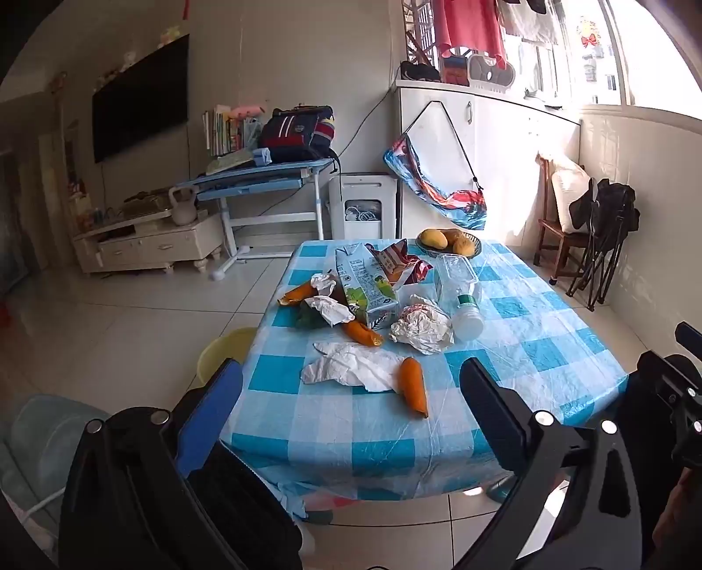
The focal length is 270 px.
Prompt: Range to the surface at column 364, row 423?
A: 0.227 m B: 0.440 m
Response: A: 0.227 m

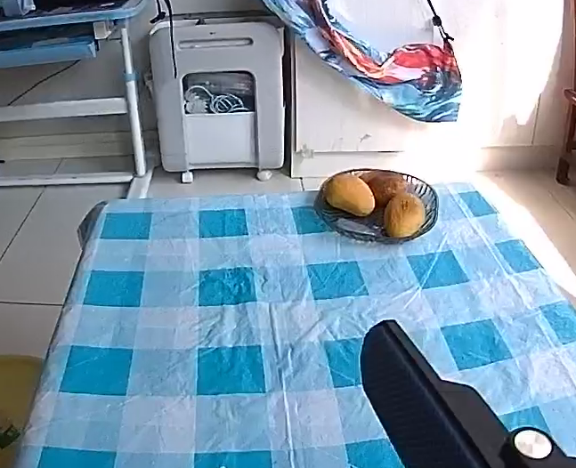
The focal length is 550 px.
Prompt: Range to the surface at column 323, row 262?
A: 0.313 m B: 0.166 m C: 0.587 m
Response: C: 0.587 m

